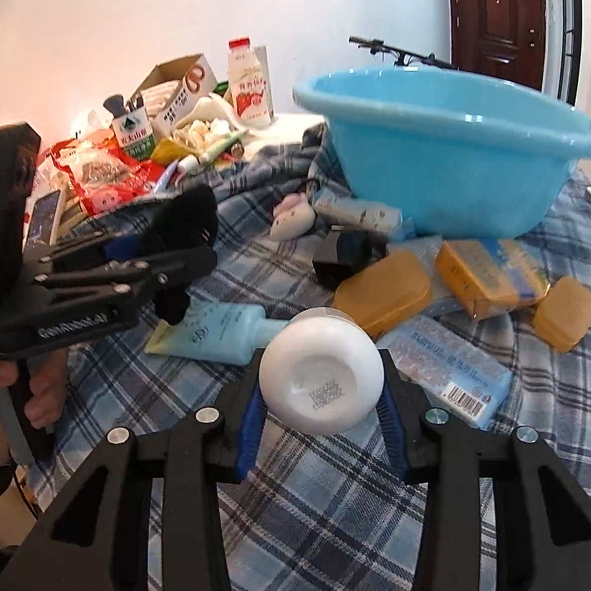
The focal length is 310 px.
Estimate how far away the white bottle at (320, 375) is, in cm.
9.7
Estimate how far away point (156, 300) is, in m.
0.180
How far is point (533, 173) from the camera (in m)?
0.163
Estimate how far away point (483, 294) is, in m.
0.157
